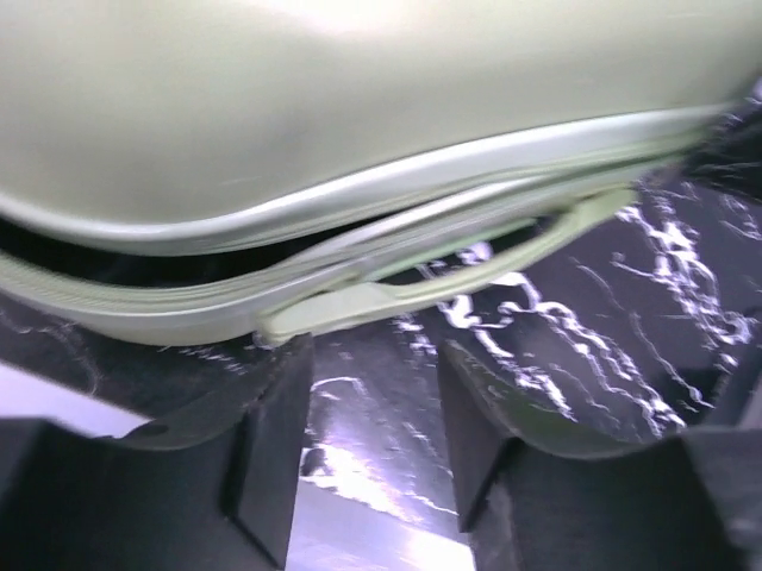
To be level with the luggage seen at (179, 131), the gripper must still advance 0.019 metres.
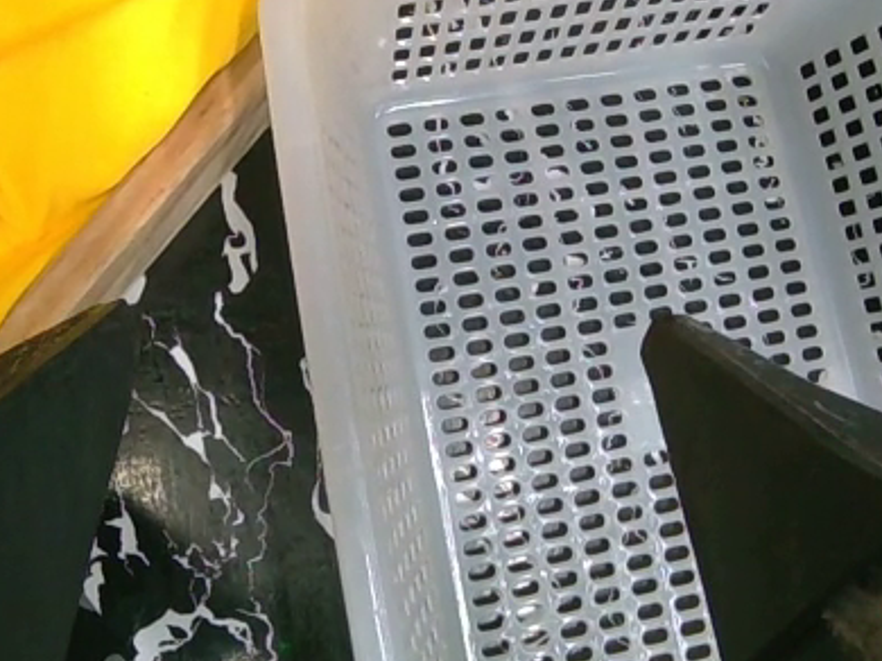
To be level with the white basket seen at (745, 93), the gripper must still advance 0.215 metres.
